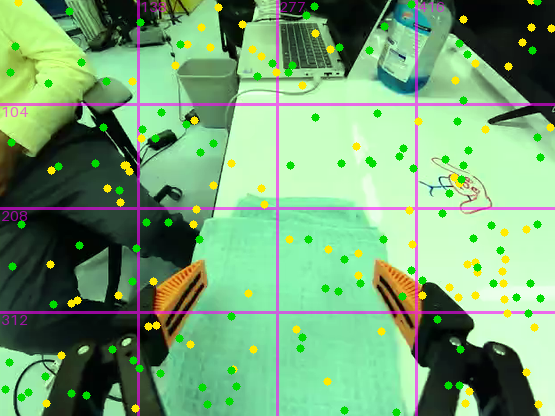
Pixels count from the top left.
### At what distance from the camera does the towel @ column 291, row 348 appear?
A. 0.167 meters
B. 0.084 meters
A

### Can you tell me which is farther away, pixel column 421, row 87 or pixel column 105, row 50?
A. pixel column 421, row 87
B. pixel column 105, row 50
B

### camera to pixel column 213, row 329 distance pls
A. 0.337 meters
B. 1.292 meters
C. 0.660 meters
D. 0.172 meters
D

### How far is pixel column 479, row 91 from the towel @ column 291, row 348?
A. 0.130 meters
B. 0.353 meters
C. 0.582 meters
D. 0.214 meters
C

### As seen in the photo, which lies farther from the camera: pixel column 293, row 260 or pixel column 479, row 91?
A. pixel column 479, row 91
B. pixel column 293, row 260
A

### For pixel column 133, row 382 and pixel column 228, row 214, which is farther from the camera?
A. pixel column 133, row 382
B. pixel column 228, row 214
B

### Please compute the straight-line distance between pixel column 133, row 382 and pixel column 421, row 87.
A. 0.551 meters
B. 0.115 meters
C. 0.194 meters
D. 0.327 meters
A

